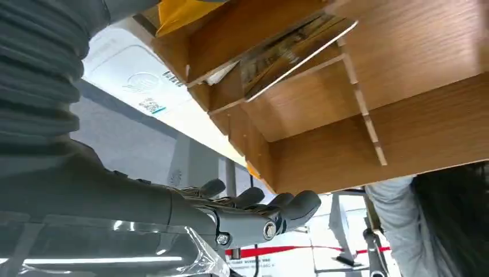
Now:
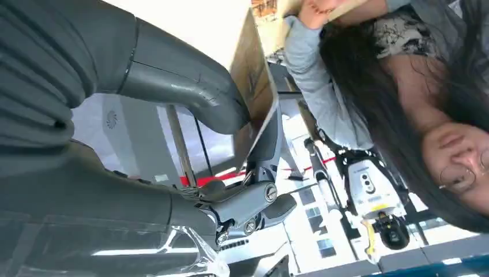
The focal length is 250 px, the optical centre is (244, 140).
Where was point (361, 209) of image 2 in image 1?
out of view
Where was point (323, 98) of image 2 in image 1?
[406, 236]
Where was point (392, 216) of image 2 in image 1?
out of view
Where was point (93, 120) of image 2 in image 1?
[160, 161]
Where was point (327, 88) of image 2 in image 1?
[413, 227]
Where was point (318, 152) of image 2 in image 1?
[378, 247]
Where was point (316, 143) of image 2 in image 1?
[378, 236]
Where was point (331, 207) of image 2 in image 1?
out of view
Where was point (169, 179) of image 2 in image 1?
hidden
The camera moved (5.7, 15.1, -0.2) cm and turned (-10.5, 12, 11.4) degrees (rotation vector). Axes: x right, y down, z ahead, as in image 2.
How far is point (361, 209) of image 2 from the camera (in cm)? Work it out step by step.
Match in image 1: out of view, so can't triangulate
Estimated depth ≈ 165.5 cm
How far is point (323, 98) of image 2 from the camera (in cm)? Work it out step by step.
Match in image 1: (406, 236)
Lens distortion: small
Without the rotation = (406, 236) rotated by (10.5, -12, -11.4) degrees = (344, 156)
Disparity in y = 156 − 98 = 58 px
Pixels from centre = 156 − 140 = 16 px
Depth = (focal length × move down − pixels from centre × move ahead) / disparity = (250 × 15.1 − 16 × (-0.2)) / 58 = (3775 − (-3.2)) / 58 = 3778.2 / 58 = 65.1 cm
